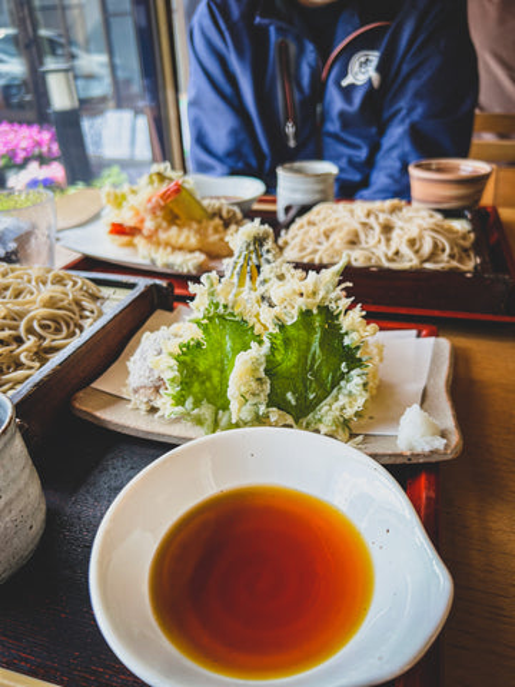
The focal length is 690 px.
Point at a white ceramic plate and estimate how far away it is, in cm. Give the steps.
Pixel: (112, 251)
Opposite edges: (59, 232), (221, 268)
Apparent size = √((221 - 59)² + (268 - 232)²) = 166 px
Actual size ≈ 16.9 cm
Distance = focal length · actual size / apparent size = 690 · 16.9 / 166 = 70.2 cm
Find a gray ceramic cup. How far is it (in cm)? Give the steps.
Pixel: (303, 186)
Opposite edges: (276, 211), (335, 165)
Apparent size = √((335 - 276)² + (211 - 165)²) = 75 px
Actual size ≈ 7.8 cm
Distance = focal length · actual size / apparent size = 690 · 7.8 / 75 = 71.8 cm
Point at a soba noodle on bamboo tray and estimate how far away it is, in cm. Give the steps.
Pixel: (381, 236)
Opposite edges: (283, 232), (472, 242)
Apparent size = √((472 - 283)² + (242 - 232)²) = 189 px
Actual size ≈ 18.0 cm
Distance = focal length · actual size / apparent size = 690 · 18.0 / 189 = 65.7 cm
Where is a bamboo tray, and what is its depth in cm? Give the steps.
Pixel: (87, 352)
Opposite edges: (22, 431), (150, 279)
Apparent size = √((150 - 22)² + (431 - 279)²) = 199 px
Actual size ≈ 13.8 cm
Distance = focal length · actual size / apparent size = 690 · 13.8 / 199 = 47.8 cm
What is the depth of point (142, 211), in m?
0.69
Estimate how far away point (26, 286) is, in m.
0.55
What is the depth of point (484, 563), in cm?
40.4
